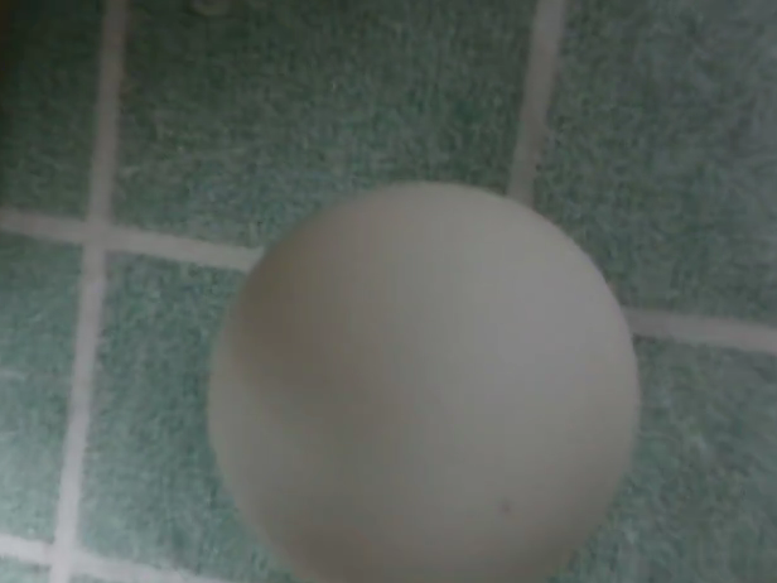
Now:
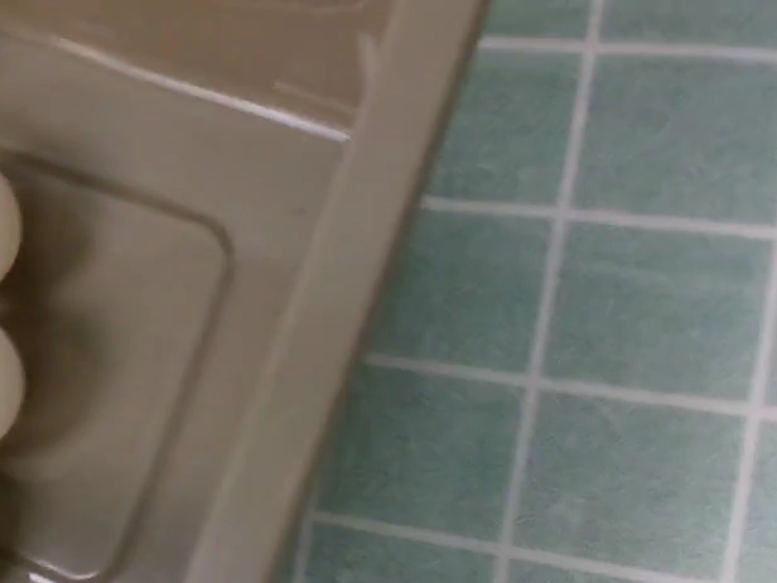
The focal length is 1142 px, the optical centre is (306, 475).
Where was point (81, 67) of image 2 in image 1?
out of view
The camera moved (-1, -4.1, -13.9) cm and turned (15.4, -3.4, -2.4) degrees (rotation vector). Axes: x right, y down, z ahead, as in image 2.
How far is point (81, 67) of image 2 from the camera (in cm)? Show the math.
In image 1: out of view, so can't triangulate
Depth by eye ~ 30.5 cm
